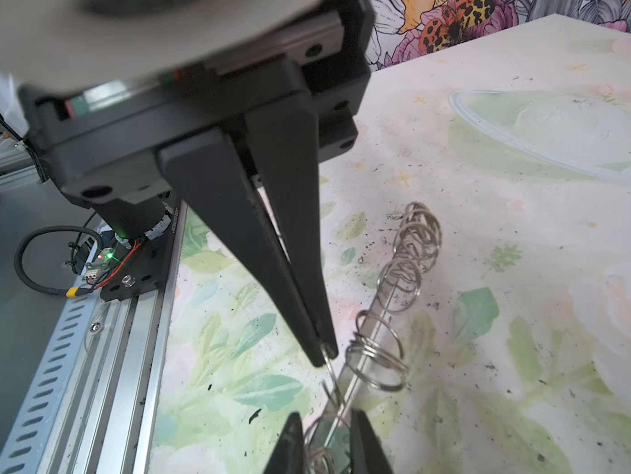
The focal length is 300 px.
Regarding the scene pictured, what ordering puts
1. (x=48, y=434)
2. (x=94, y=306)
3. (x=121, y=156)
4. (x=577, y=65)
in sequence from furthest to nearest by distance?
(x=577, y=65)
(x=94, y=306)
(x=48, y=434)
(x=121, y=156)

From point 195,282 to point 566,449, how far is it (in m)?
0.322

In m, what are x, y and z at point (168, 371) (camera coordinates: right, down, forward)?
(-0.126, 0.109, 0.260)

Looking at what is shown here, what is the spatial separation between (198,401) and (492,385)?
0.706ft

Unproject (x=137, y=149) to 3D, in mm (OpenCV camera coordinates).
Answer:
(-45, -21, 80)

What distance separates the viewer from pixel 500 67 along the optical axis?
48.6cm

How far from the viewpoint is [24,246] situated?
39.3 centimetres

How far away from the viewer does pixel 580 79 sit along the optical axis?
0.416 metres

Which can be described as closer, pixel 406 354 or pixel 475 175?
pixel 406 354

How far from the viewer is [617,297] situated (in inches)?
8.38

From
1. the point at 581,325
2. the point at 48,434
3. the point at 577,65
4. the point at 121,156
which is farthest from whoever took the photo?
the point at 577,65

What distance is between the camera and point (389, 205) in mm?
333

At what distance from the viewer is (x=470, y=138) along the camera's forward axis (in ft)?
1.244

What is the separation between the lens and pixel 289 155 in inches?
3.46

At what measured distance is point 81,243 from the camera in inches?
16.37

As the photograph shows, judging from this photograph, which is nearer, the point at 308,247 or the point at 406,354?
the point at 308,247

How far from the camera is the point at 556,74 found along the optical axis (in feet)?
1.432

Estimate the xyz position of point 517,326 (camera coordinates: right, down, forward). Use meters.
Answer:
(0.149, 0.062, 0.215)

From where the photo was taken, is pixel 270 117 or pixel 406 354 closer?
pixel 270 117

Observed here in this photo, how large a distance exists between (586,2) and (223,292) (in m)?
0.792

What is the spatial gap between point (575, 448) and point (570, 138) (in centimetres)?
31.3

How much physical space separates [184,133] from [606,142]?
1.410 feet

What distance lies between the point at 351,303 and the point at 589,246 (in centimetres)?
20.4
